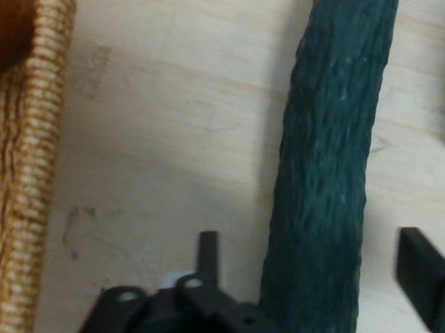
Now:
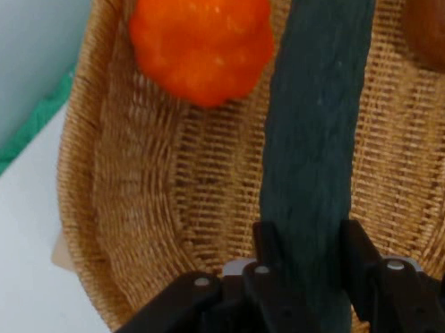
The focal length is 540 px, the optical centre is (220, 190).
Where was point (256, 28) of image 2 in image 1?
out of view
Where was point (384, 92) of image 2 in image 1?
out of view
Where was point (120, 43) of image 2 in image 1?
out of view
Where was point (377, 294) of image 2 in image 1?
on the gripper
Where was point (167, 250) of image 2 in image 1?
out of view
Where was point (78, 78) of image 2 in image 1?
out of view
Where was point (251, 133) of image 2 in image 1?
out of view
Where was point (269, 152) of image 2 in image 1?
moved
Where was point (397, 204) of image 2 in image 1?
out of view
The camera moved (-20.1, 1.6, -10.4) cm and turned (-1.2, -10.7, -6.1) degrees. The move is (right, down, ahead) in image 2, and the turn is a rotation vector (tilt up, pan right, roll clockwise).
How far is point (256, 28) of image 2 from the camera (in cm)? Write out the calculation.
Match in image 1: out of view, so can't triangulate
Depth ≈ 29.8 cm
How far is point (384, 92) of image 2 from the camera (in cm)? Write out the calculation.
Match in image 1: out of view, so can't triangulate
Depth ≈ 34.4 cm
